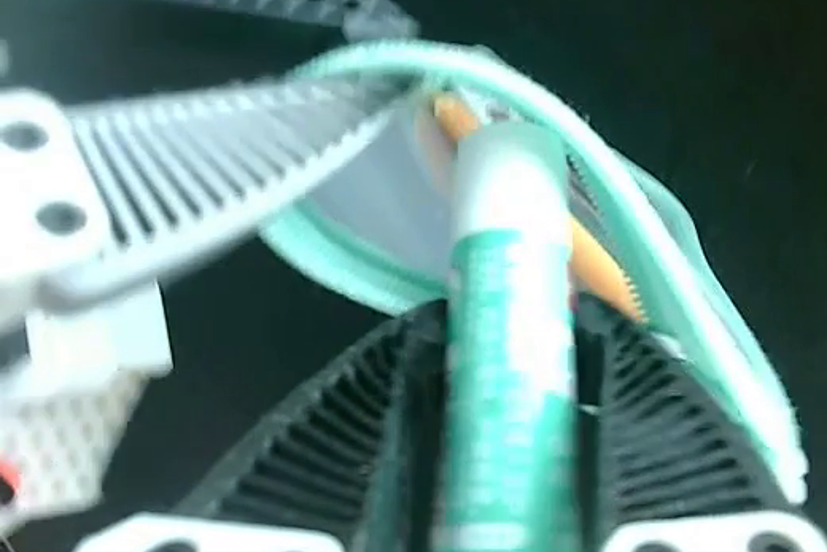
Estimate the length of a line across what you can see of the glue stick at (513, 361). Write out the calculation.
Physical span ≈ 2.0 cm
Opposite edges: (449, 361), (573, 361)
Span in the image = 573 − 449 = 124 px
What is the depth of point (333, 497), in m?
0.087
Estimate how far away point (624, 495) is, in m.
0.085
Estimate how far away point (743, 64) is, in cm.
34.7
